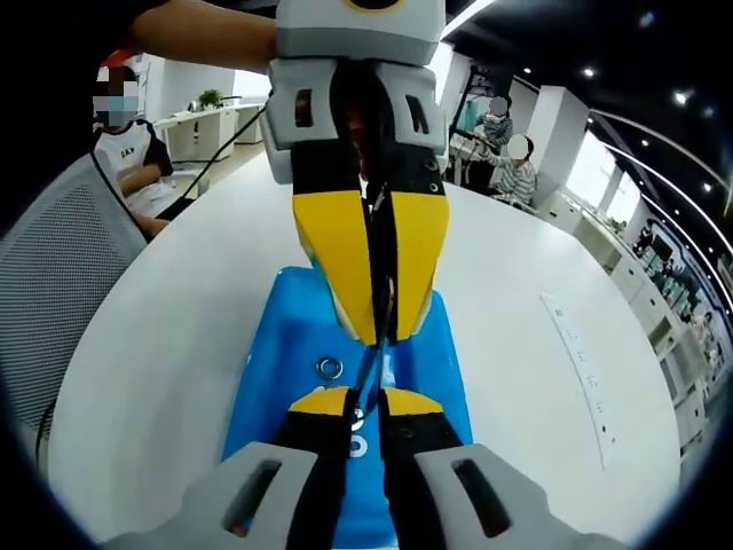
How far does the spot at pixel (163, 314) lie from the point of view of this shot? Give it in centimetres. Somewhere near 16.1cm.
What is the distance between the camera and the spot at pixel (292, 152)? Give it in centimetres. Roughly 7.1cm.
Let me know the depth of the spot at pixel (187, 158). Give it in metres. It's roughly 2.456m from the lens.
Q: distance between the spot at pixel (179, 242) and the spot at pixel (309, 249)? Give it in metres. Around 0.277m.
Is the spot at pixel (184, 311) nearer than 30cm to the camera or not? Yes
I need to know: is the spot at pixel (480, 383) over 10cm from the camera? Yes
